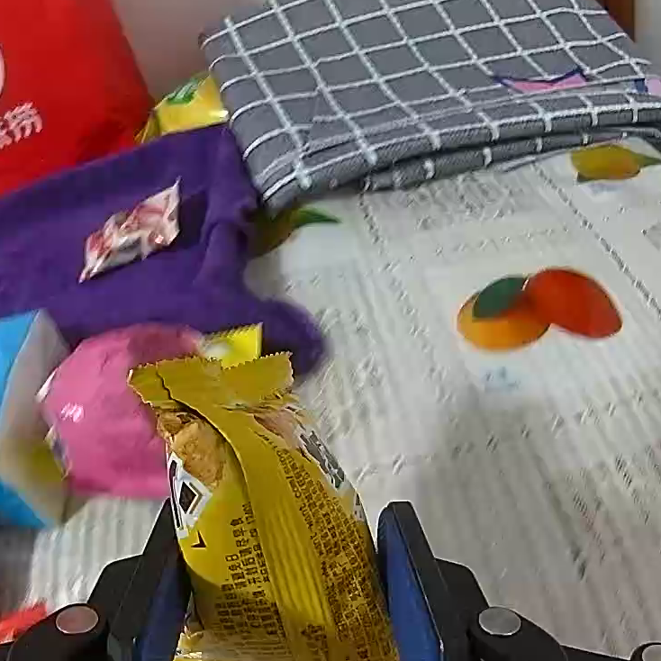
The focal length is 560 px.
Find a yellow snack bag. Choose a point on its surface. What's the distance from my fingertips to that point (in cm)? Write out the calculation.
Where the fingertips would meet: pixel (294, 527), depth: about 12.9 cm
Yellow snack bag: pixel (279, 556), depth: about 9.8 cm
Ahead = object depth - fingertip depth = 9.8 - 12.9 = -3.1 cm
Right of the fingertips: about -0.3 cm
Down from the fingertips: about -0.3 cm
Total distance = sqrt(ahead^2 + right^2 + down^2) = sqrt((-3.1)^2 + (-0.3)^2 + (-0.3)^2) = 3.1 cm
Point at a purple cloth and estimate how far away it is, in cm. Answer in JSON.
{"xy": [19, 242], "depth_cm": 41.3}
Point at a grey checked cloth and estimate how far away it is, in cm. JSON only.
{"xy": [445, 64], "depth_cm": 36.3}
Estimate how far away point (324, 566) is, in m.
0.099
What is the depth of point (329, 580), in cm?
9.9
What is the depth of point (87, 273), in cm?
34.1
